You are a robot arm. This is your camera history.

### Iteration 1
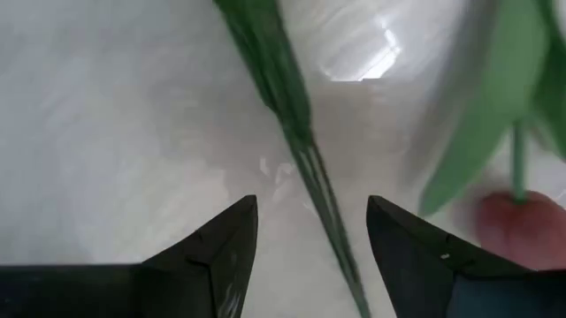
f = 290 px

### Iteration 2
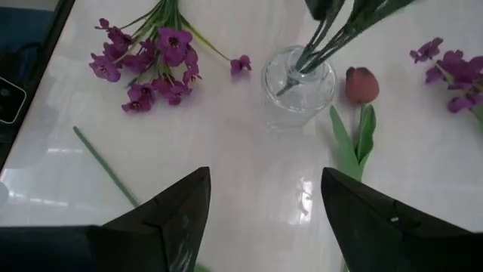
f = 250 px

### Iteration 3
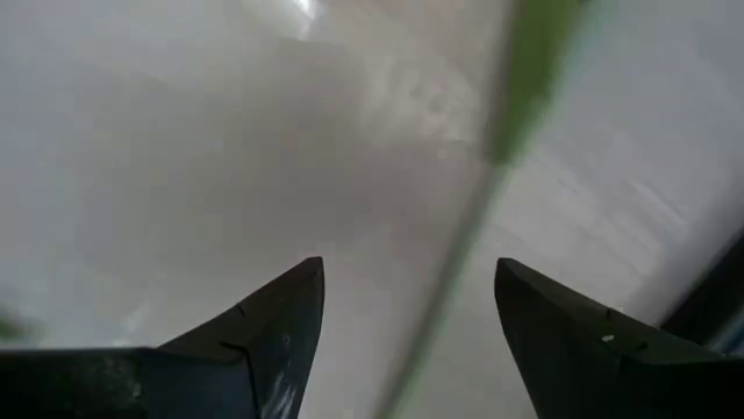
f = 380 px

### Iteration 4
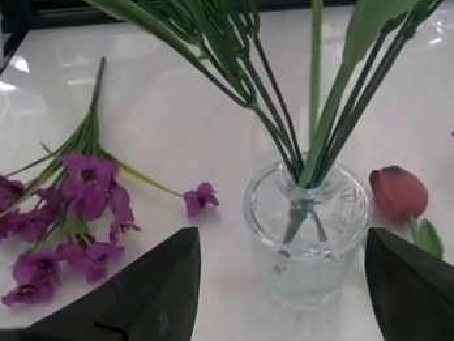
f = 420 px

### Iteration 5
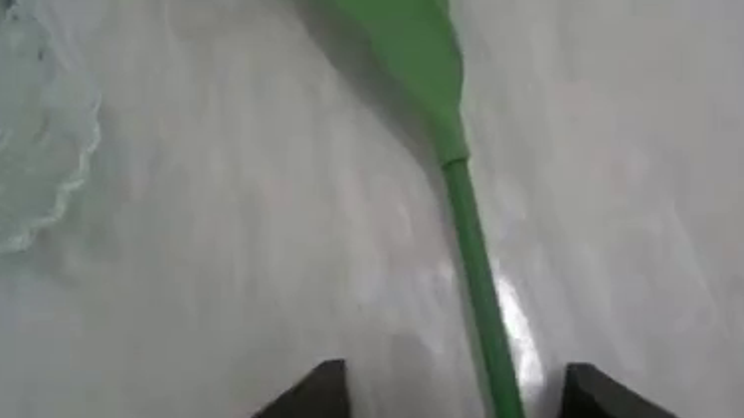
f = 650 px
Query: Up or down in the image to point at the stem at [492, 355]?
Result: Up.
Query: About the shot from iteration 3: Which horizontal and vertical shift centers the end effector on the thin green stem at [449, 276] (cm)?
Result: 1.4 cm to the right and 1.1 cm down, roughly.
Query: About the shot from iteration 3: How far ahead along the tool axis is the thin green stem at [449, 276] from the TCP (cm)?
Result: The thin green stem at [449, 276]: 1.8 cm.
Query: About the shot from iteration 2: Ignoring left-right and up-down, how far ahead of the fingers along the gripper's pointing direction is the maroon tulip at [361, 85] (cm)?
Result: I'd say 18.9 cm.
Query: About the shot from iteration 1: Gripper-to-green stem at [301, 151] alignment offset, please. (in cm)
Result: Jog 0.5 cm to the left and 1.9 cm up.
